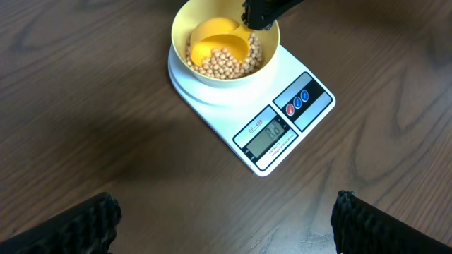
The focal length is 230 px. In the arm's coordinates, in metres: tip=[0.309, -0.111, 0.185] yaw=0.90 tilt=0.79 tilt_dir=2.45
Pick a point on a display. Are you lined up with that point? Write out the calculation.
Display: pixel (272, 132)
Going straight down, the gripper lands at: (221, 207)
Offset right in the picture ≈ 0.061 m
Offset up in the picture ≈ 0.089 m
Picture right, in the arm's axes = (cos(yaw), sin(yaw)) = (cos(0.90), sin(0.90)) = (0.622, 0.783)
Picture up, in the arm's axes = (-sin(yaw), cos(yaw)) = (-0.783, 0.622)
Move = offset right * picture right + offset up * picture up = 0.061 * (0.622, 0.783) + 0.089 * (-0.783, 0.622) = (-0.032, 0.103) m
Target = tip + move = (0.309, -0.111) + (-0.032, 0.103) = (0.277, -0.008) m
Length of the move = sqrt((-0.032)^2 + 0.103^2) = 0.108 m
Lined up (within 0.02 m)? 0.108 >= 0.02, so no
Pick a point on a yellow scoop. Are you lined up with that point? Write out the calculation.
Yellow scoop: pixel (219, 34)
Going straight down, the gripper lands at: (221, 207)
Offset right in the picture ≈ -0.006 m
Offset up in the picture ≈ 0.164 m
Picture right, in the arm's axes = (cos(yaw), sin(yaw)) = (cos(0.90), sin(0.90)) = (0.622, 0.783)
Picture up, in the arm's axes = (-sin(yaw), cos(yaw)) = (-0.783, 0.622)
Move = offset right * picture right + offset up * picture up = -0.006 * (0.622, 0.783) + 0.164 * (-0.783, 0.622) = (-0.132, 0.097) m
Target = tip + move = (0.309, -0.111) + (-0.132, 0.097) = (0.177, -0.014) m
Length of the move = sqrt((-0.132)^2 + 0.097^2) = 0.164 m
Lined up (within 0.02 m)? 0.164 >= 0.02, so no
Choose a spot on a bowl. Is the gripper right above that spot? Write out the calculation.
Bowl: pixel (198, 10)
Going straight down, the gripper lands at: (221, 207)
Offset right in the picture ≈ -0.033 m
Offset up in the picture ≈ 0.224 m
Picture right, in the arm's axes = (cos(yaw), sin(yaw)) = (cos(0.90), sin(0.90)) = (0.622, 0.783)
Picture up, in the arm's axes = (-sin(yaw), cos(yaw)) = (-0.783, 0.622)
Move = offset right * picture right + offset up * picture up = -0.033 * (0.622, 0.783) + 0.224 * (-0.783, 0.622) = (-0.196, 0.113) m
Target = tip + move = (0.309, -0.111) + (-0.196, 0.113) = (0.113, 0.002) m
Length of the move = sqrt((-0.196)^2 + 0.113^2) = 0.226 m
Lined up (within 0.02 m)? 0.226 >= 0.02, so no
